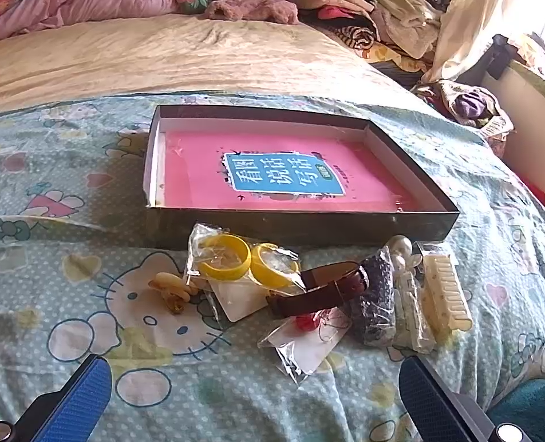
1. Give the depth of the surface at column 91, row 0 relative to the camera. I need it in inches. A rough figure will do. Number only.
44
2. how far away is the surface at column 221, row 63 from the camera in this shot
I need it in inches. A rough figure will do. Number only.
29
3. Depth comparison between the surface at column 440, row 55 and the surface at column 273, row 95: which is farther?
surface at column 440, row 55
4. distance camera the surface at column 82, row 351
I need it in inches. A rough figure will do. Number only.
8
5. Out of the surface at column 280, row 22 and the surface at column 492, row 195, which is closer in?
surface at column 492, row 195
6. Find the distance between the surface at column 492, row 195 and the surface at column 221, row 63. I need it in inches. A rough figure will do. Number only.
24
